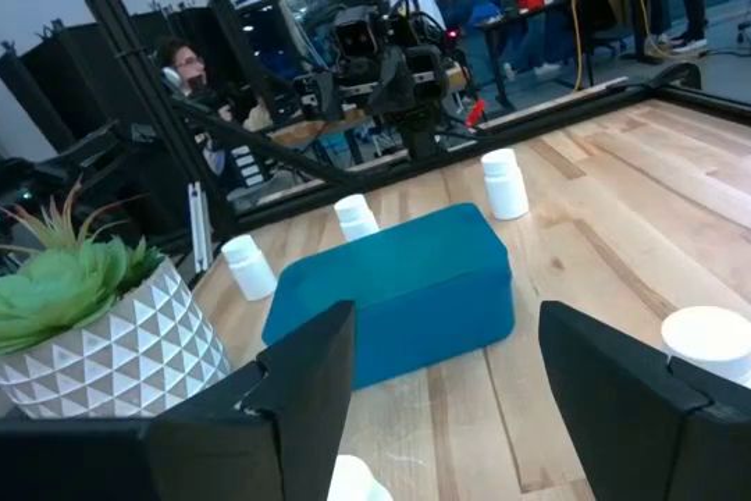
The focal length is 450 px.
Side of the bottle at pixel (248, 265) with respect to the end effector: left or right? left
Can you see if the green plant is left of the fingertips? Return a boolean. true
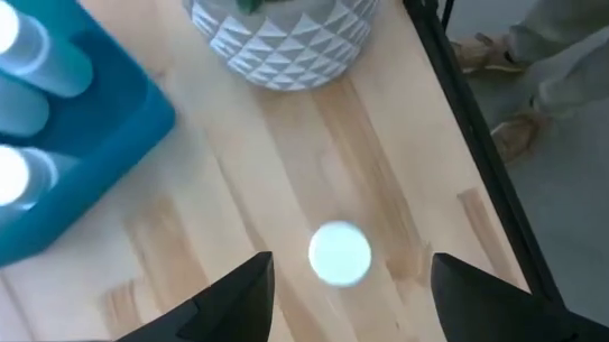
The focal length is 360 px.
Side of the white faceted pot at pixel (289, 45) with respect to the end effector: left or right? left
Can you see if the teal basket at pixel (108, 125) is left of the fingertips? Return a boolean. true
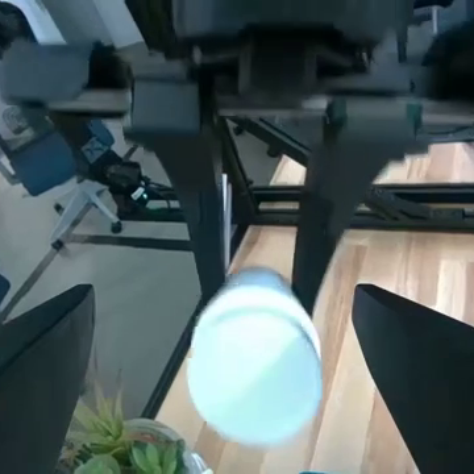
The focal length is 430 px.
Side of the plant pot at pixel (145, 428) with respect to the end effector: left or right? left
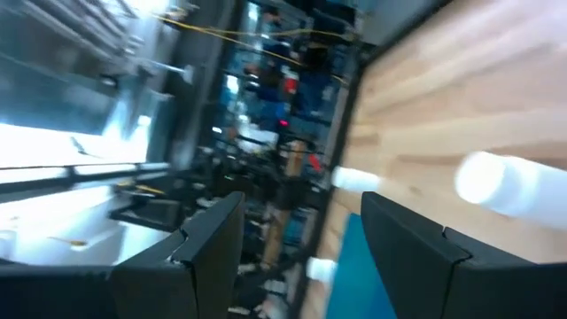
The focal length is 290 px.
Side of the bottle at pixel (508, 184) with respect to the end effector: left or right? right
